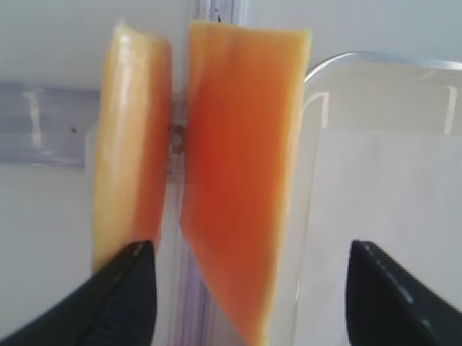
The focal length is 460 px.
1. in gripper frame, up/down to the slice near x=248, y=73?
up: 44 mm
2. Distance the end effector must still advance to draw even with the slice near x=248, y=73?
about 25 mm
